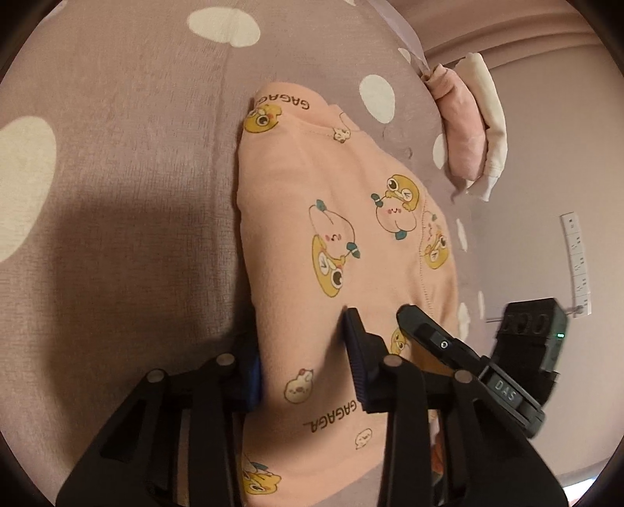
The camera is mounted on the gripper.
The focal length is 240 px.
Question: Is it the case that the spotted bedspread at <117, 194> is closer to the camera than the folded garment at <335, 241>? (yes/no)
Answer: yes

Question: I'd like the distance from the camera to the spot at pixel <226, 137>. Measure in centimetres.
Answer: about 11cm

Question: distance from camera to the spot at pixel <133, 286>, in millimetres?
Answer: about 73mm

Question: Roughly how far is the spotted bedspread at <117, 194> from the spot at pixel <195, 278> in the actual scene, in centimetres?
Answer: about 5cm

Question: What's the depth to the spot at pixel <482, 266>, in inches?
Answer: about 31in

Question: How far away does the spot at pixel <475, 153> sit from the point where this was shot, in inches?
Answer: about 12in

